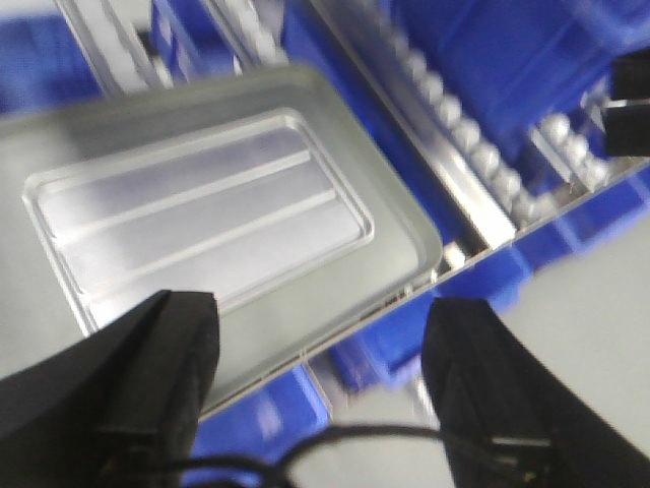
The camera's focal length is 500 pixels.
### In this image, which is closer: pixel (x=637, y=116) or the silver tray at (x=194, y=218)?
That's pixel (x=637, y=116).

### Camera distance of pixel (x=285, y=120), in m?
It's about 0.479 m away.

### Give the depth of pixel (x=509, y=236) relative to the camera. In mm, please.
The camera is 497 mm from pixel (x=509, y=236).

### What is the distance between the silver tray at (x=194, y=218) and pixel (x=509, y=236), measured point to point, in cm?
approx 30.5 cm

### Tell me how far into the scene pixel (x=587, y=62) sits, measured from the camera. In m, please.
About 0.436 m from the camera.

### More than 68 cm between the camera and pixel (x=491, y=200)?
no

